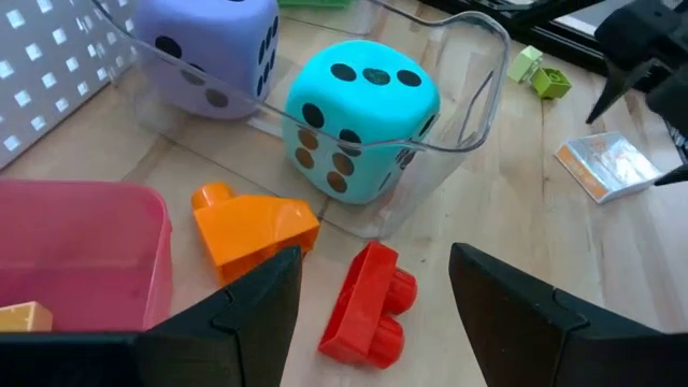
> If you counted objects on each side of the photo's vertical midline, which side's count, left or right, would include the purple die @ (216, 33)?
Left.
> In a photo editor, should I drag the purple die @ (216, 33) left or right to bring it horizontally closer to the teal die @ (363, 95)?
Right.
